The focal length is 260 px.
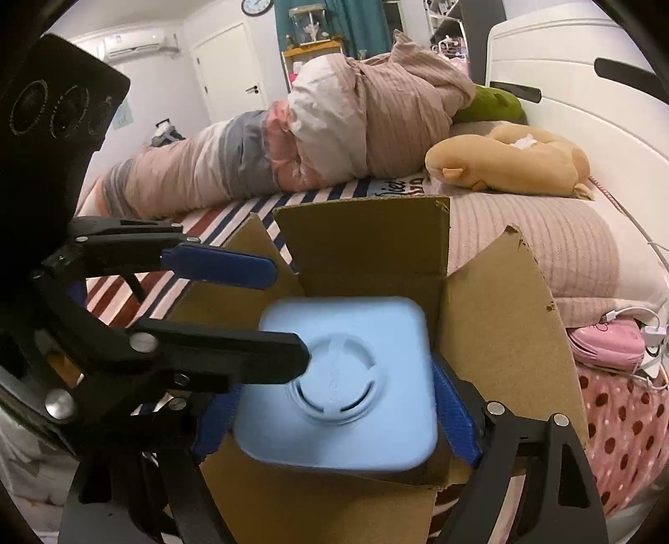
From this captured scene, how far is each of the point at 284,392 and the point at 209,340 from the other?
0.145ft

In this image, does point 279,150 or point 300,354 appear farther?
point 279,150

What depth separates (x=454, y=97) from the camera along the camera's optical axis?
17.31 inches

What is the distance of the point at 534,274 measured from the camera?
106mm

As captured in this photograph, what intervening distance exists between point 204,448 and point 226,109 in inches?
147.21

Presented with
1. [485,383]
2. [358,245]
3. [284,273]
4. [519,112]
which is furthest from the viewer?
[519,112]

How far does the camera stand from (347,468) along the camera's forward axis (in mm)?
75

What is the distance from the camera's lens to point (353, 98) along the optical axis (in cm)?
43.7

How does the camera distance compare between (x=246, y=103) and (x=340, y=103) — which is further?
(x=246, y=103)

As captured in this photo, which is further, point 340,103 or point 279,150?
point 279,150

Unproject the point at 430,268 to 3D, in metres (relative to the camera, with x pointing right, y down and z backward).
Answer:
(0.074, -0.014, -0.190)

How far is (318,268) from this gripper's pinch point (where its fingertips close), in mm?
107

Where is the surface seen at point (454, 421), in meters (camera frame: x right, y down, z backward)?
(0.041, 0.046, -0.073)

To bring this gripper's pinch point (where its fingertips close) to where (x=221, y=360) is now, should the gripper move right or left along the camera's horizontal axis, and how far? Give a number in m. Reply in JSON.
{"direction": "left", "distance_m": 0.031}

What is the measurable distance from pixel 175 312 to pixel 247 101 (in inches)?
137.14

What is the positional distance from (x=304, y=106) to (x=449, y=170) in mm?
355

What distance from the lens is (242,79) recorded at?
7.497 feet

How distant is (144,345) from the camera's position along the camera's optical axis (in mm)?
49

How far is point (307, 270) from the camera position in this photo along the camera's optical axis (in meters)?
0.227

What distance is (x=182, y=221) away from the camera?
27.25 inches

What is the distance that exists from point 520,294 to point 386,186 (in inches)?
21.62

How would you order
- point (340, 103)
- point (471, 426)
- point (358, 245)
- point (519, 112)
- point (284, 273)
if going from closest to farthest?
point (471, 426)
point (358, 245)
point (284, 273)
point (340, 103)
point (519, 112)

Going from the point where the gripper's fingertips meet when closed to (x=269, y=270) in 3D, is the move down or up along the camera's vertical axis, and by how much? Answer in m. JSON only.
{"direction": "up", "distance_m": 0.044}

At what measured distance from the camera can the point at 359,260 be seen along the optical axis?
0.668ft

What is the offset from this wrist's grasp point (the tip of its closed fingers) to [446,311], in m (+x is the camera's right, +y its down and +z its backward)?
(0.081, -0.018, -0.046)

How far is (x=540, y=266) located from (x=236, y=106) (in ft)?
11.843

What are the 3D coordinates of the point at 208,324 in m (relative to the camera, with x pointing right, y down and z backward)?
(-0.079, 0.025, -0.148)
